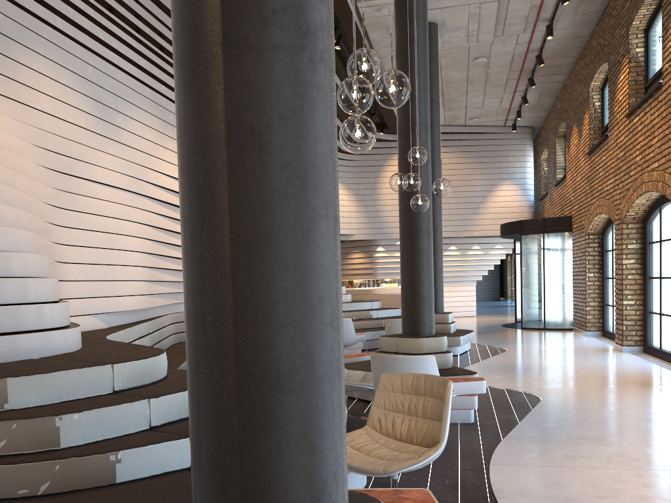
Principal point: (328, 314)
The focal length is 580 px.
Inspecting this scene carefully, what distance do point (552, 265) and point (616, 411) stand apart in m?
9.20

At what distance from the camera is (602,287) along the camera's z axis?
12.4 metres

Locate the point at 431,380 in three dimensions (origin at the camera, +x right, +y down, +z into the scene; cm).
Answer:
(62, 40, 347)

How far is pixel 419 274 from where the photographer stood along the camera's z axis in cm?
642

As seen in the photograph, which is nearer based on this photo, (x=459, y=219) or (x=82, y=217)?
(x=82, y=217)

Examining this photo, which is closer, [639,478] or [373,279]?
[639,478]

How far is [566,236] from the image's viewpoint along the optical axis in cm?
1397

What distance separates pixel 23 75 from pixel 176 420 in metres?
3.90

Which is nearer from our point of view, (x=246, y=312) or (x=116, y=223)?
(x=246, y=312)

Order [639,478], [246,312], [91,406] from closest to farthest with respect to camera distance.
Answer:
[246,312] → [91,406] → [639,478]

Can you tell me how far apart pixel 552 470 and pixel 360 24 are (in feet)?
30.5

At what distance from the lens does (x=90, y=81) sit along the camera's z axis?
629 cm

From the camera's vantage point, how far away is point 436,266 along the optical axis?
10.7m

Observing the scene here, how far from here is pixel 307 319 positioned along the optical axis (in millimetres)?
1243

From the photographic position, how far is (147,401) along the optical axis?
3.19 metres

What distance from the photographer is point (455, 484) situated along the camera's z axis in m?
3.77

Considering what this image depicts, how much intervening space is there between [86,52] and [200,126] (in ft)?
19.7

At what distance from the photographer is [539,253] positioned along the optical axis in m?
14.3

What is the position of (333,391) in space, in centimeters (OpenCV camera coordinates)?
(1, 17, 131)

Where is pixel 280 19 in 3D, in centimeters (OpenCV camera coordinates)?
(-10, -61, 119)

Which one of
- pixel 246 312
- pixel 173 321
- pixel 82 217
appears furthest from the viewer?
pixel 173 321

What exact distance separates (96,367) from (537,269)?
1294 cm

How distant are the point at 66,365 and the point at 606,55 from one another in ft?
35.9
